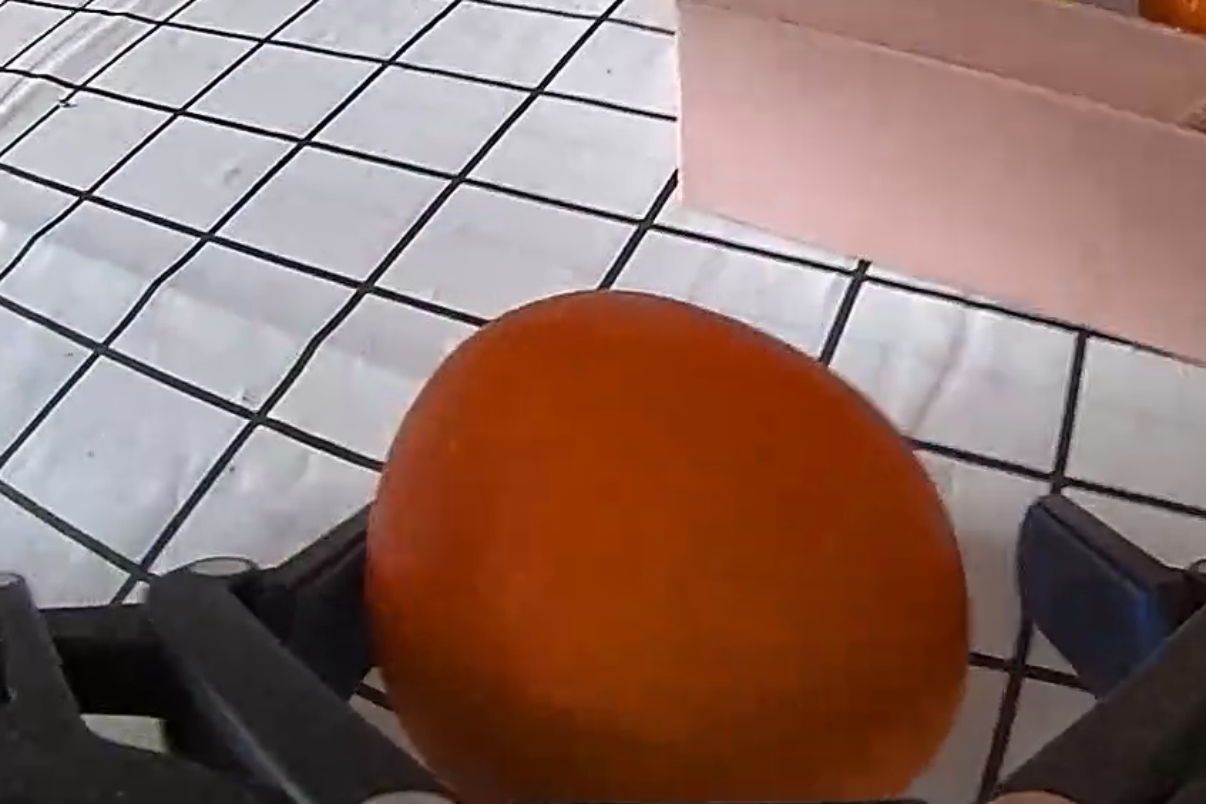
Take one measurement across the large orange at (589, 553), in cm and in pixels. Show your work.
Actual size ≈ 6.1 cm
Edges: (364, 565), (956, 535)
Size in pixels = √((956 - 364)² + (565 - 535)²) = 593 px
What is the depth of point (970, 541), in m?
0.172
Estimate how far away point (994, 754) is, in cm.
14.3
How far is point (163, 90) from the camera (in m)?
0.278
